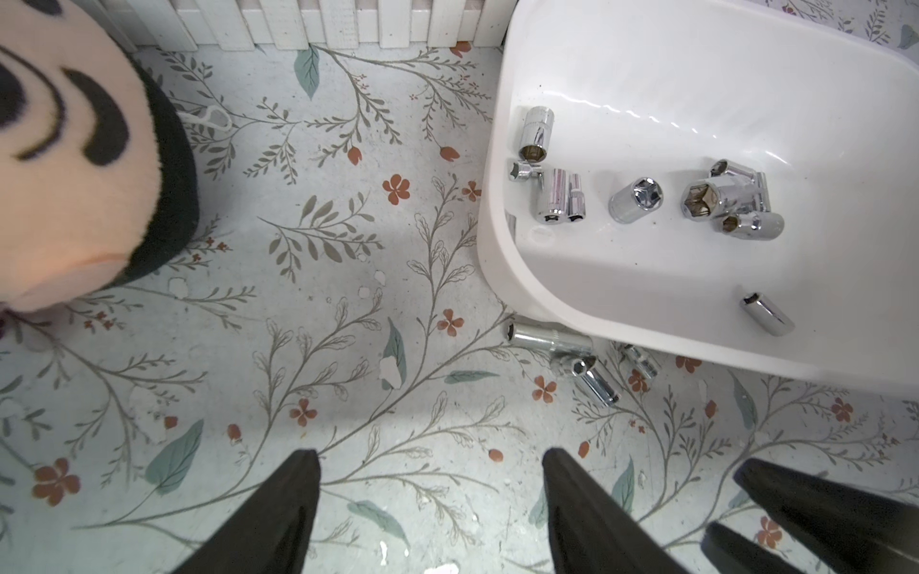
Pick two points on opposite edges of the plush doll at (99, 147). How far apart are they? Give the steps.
Physical size ≈ 9.2 cm
Endpoints: (99, 27), (99, 288)
Apparent size = 288 − 27 = 261 px
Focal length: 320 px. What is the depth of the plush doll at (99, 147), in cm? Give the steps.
Distance from the camera = focal length × physical size / apparent size = 320 × 9.2 / 261 = 11.3 cm
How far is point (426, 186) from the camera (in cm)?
18.9
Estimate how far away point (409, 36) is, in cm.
19.8
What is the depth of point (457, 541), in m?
0.158
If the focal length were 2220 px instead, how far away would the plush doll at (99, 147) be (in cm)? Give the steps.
Distance from the camera = focal length × physical size / apparent size = 2220 × 9.2 / 261 = 78.3 cm
